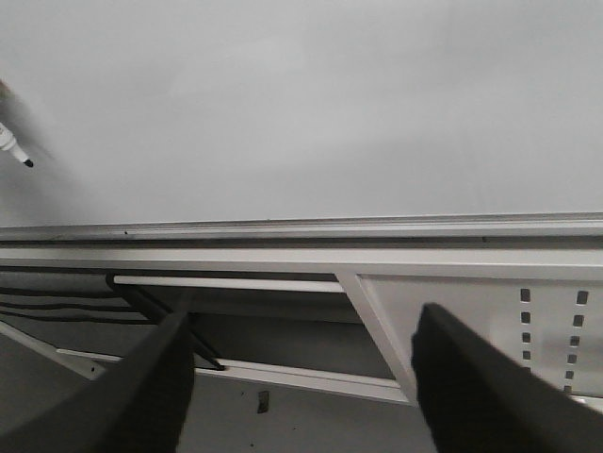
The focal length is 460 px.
[INFO] hand lateral shift for the white marker at x=9, y=143: Left by 9 inches
[INFO] forward gap from the fingertips along the gripper's axis to the white marker at x=9, y=143: 10 inches
